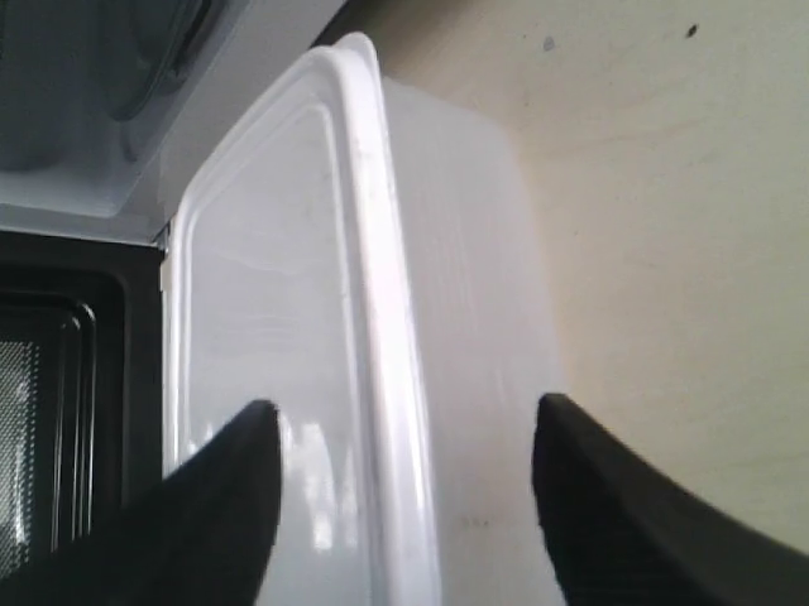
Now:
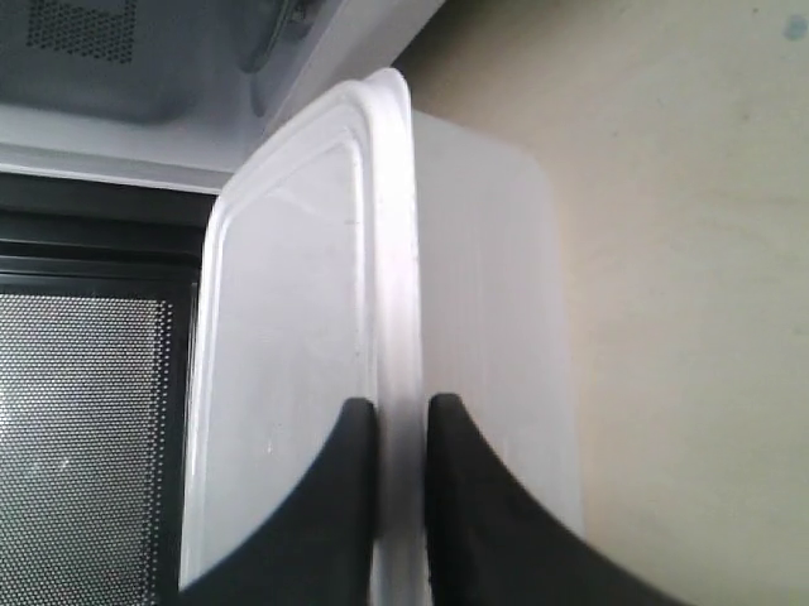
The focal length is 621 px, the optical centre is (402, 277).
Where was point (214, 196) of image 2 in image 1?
[83, 239]
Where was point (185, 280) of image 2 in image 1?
[53, 322]
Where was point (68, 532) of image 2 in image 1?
out of view
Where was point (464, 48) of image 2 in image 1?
hidden
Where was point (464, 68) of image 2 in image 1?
hidden
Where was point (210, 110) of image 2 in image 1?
[80, 159]
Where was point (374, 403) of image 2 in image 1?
moved
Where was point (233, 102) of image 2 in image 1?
[103, 153]
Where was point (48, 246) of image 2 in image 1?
out of view
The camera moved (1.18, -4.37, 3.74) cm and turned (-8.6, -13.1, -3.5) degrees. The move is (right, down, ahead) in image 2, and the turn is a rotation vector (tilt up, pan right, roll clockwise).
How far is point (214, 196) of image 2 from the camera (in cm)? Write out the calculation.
In image 1: (83, 239)
Lens distortion: small
Without the rotation = (83, 239) rotated by (8.6, 13.1, 3.5) degrees = (247, 137)
Shift in y = 137 - 196 = -59 px
Pixels from centre = 137 - 277 = -140 px
Depth = (focal length · move down - pixels from centre · move ahead) / shift = (621 · (-4.37) - (-140) · 3.74) / (-59) = (-2713.77 - (-523.6)) / (-59) = -2190.17 / (-59) = 37.1 cm
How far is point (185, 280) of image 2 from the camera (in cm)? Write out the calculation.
In image 1: (53, 322)
Lens distortion: small
Without the rotation = (53, 322) rotated by (8.6, 13.1, 3.5) degrees = (221, 213)
Shift in y = 213 - 280 = -67 px
Pixels from centre = 213 - 277 = -64 px
Depth = (focal length · move down - pixels from centre · move ahead) / shift = (621 · (-4.37) - (-64) · 3.74) / (-67) = (-2713.77 - (-239.36)) / (-67) = -2474.41 / (-67) = 36.9 cm
